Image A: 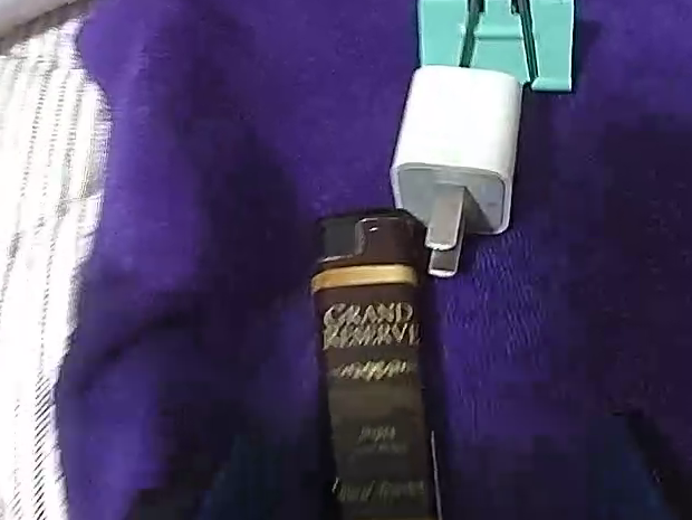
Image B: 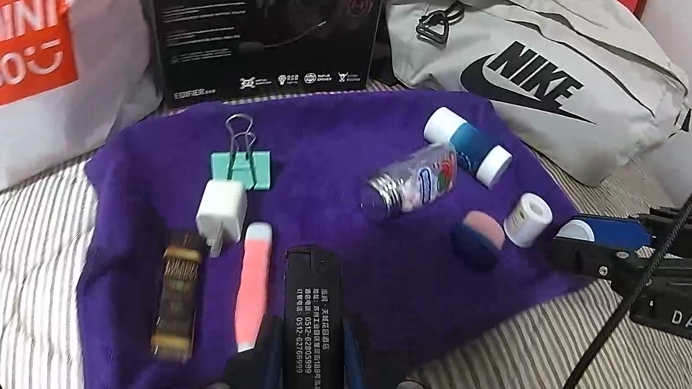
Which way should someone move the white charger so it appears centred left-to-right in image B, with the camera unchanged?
right
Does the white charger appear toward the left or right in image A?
right
